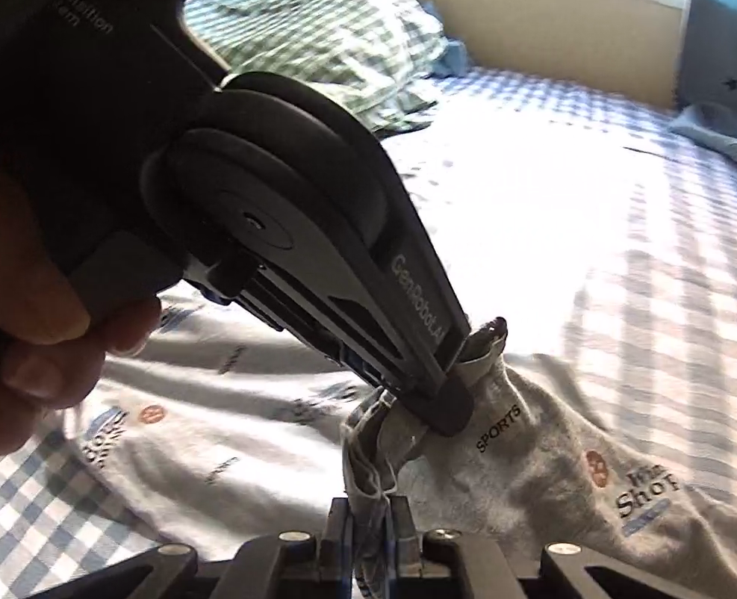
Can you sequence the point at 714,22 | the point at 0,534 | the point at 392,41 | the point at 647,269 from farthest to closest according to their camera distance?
the point at 714,22, the point at 392,41, the point at 647,269, the point at 0,534

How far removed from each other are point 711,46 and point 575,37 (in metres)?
0.302

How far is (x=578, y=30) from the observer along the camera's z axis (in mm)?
1042

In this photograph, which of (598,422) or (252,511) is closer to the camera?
(252,511)

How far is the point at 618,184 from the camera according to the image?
660 millimetres

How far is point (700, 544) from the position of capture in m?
0.218

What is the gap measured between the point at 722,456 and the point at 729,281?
0.851 ft

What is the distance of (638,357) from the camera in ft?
1.268

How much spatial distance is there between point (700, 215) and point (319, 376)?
1.806ft

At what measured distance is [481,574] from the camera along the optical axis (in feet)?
0.247

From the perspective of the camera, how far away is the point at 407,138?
0.748 m

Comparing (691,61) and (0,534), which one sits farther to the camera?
(691,61)

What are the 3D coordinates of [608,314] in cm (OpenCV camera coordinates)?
(19.9, 0.8, 43.0)

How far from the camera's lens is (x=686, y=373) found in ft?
1.225

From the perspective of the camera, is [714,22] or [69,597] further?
[714,22]

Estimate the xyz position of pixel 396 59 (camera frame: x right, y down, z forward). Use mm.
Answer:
(40, -341, 731)

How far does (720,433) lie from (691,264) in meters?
0.244

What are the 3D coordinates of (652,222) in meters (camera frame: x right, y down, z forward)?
(0.326, -0.097, 0.580)

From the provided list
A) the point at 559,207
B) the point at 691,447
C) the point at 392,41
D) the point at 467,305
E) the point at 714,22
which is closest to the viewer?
the point at 691,447

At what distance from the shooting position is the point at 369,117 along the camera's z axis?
2.352 ft

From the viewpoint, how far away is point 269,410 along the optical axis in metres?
0.325

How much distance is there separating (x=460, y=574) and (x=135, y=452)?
0.857ft

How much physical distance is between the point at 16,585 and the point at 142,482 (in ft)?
0.322
